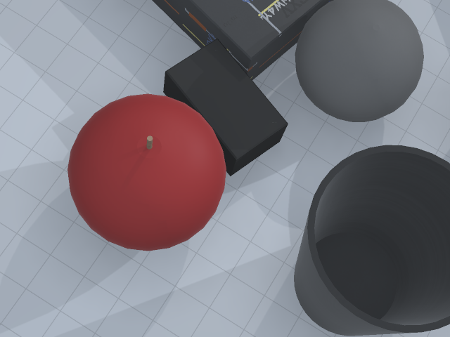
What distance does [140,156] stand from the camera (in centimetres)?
37.3

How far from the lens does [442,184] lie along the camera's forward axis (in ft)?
1.219

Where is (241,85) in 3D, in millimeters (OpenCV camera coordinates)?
(9, -44, 439)

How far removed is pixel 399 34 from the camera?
1.363ft

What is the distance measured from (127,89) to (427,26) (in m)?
0.183

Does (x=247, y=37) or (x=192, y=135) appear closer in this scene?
(x=192, y=135)

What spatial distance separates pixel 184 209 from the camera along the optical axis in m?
0.380

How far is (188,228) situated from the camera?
389 millimetres

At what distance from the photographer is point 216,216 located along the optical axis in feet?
1.449

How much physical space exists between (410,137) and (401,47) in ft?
0.237

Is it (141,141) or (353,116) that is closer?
(141,141)

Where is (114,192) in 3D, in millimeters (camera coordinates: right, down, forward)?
(-50, 11, 373)

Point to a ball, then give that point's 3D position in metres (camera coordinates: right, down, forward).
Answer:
(359,59), at (0.067, -0.054, 0.411)

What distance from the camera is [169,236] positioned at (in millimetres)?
388

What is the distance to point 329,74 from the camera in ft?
1.373

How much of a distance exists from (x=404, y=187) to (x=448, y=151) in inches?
3.69

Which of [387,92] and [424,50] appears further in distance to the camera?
[424,50]

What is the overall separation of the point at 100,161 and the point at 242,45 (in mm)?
108
